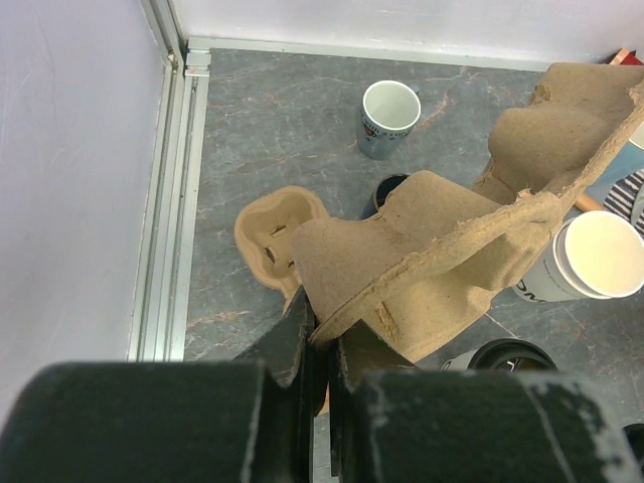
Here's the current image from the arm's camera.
Q1. For a two-finger grasp, how wide is the light blue mug @ (389, 110)?
A. 26.8 centimeters B. 6.3 centimeters C. 13.0 centimeters D. 55.1 centimeters
A1. B

Q2. Give the depth of the light blue mug @ (389, 110) relative to the camera.
A. 68.1 centimeters B. 48.2 centimeters
A2. B

Q3. how long is the thing, the light blue mug @ (389, 110)
A. 17.9 centimeters B. 9.8 centimeters
A3. B

